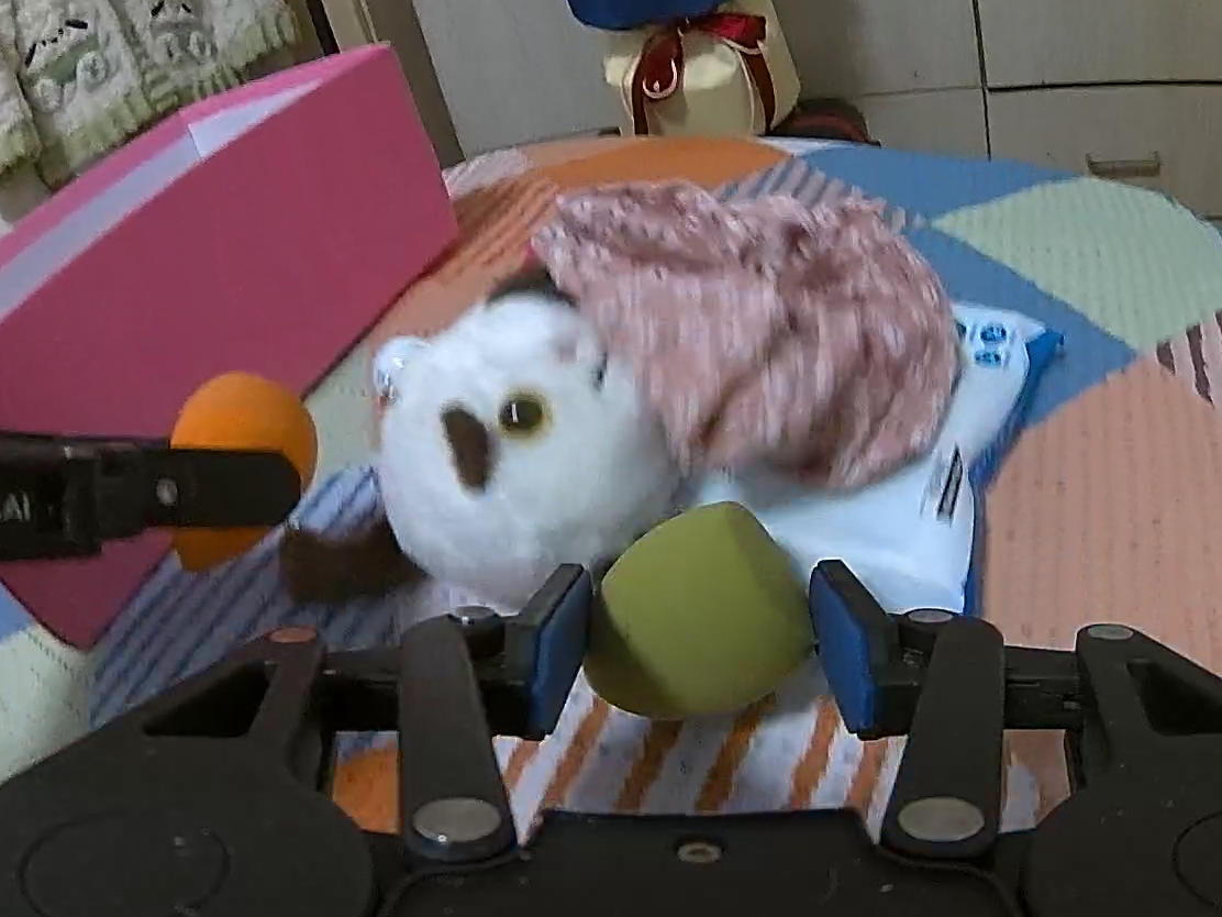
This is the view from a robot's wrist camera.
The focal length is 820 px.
### Would turning the camera left swing it away from or toward the blue-and-white packet seen at (973, 413)?
Away from.

### Setting something down next to the blue-and-white packet seen at (973, 413) but not between the white plush seen at (521, 492) and the blue-and-white packet seen at (973, 413), which side of the blue-and-white packet seen at (973, 413) should it go, right or left?
Right.

### Which fits the blank to make this false, farther from or closer to: 'the green sponge seen at (699, 623) is ___ the camera than the blue-and-white packet seen at (973, 413)'?
Farther from.

### Raising the minimum range of a depth filter until one of the green sponge seen at (699, 623) or the blue-and-white packet seen at (973, 413) is dropped, which goes first?
The green sponge.

